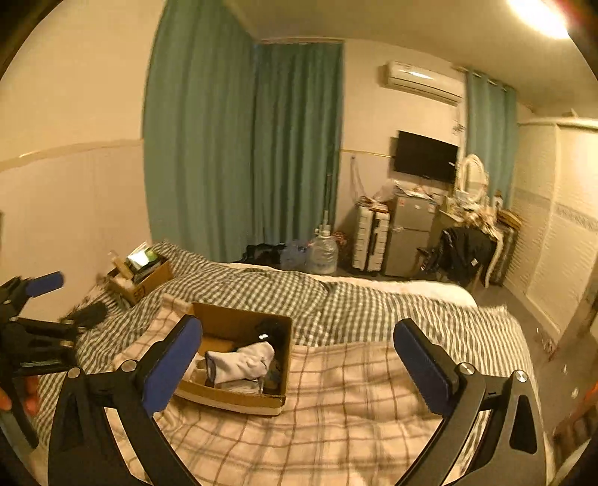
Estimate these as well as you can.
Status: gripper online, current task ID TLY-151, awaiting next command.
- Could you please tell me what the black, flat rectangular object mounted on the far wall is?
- It is a flat-screen television.
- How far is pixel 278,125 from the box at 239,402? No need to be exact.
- 245 centimeters.
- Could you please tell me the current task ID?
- TLY-151
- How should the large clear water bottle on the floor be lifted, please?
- Upright, with a firm, steady grip.
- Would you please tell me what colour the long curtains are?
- The curtains are teal green.
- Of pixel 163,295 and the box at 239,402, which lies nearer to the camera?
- The box at 239,402.
